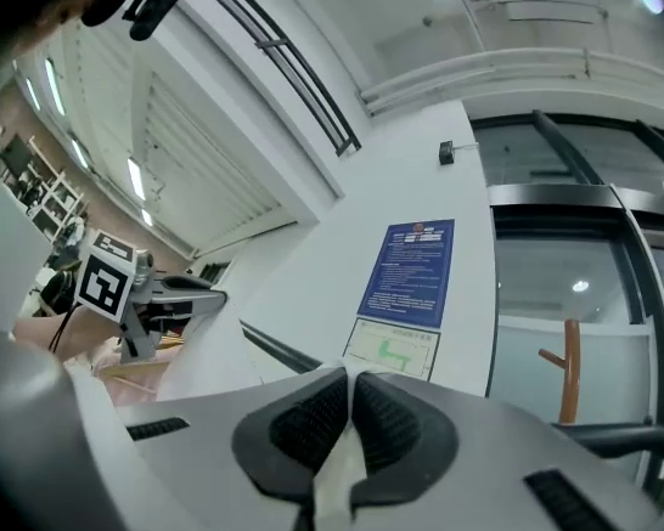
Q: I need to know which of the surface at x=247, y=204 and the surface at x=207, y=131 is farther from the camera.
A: the surface at x=247, y=204
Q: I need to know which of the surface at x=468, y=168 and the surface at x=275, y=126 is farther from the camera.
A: the surface at x=275, y=126
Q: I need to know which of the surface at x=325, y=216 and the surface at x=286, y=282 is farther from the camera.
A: the surface at x=325, y=216
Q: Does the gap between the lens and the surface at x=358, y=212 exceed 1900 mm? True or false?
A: false
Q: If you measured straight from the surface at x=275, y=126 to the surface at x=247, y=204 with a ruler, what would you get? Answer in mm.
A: 1196 mm
